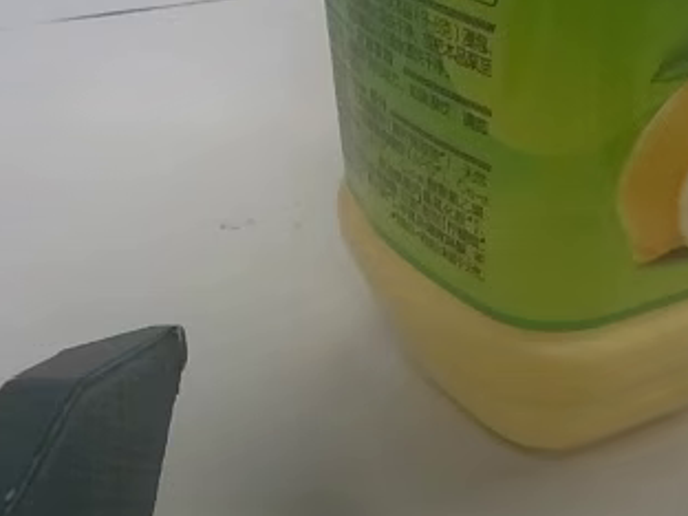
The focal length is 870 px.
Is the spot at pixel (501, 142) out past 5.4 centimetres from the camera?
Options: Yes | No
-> Yes
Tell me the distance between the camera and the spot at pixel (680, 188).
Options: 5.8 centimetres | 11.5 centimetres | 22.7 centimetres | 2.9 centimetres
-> 11.5 centimetres
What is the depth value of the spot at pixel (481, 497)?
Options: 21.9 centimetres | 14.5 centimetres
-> 14.5 centimetres
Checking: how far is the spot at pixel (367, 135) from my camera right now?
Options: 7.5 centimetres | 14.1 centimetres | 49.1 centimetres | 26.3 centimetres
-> 14.1 centimetres
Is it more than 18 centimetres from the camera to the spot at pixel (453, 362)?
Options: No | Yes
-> No
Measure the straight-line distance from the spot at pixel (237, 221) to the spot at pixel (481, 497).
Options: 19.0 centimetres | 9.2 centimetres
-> 9.2 centimetres
